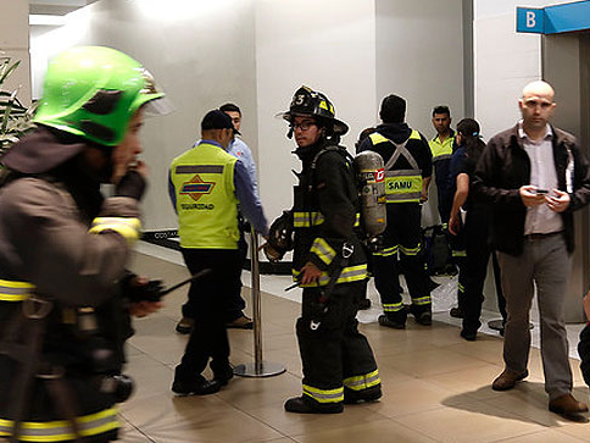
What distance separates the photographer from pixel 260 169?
36.6 feet

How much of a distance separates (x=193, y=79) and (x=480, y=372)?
8.14m

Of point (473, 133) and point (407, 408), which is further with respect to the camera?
point (473, 133)

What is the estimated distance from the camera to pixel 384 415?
211 inches

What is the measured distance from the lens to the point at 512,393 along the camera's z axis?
571cm

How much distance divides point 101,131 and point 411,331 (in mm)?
5358

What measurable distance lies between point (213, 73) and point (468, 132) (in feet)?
19.1

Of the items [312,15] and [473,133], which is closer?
[473,133]

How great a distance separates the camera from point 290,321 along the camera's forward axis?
8.14m

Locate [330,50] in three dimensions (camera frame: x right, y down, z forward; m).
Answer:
(0.38, -1.81, 10.21)

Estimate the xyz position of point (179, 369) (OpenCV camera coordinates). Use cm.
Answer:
(-70, 90, 591)

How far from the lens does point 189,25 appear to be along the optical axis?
13.3 metres

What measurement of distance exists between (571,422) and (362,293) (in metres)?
1.40

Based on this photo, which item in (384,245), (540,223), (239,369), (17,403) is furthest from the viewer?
(384,245)

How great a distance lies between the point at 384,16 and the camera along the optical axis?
9.81 meters

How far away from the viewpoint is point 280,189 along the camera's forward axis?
11.0 m

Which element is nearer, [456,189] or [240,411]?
[240,411]

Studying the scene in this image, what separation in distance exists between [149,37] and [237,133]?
23.0ft

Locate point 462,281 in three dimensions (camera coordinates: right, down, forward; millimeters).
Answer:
(1269, 452, 7251)

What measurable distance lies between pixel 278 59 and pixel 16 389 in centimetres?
879

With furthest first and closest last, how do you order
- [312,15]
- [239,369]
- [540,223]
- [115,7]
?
[115,7], [312,15], [239,369], [540,223]

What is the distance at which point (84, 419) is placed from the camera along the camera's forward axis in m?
2.43

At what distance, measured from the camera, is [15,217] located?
2288 mm
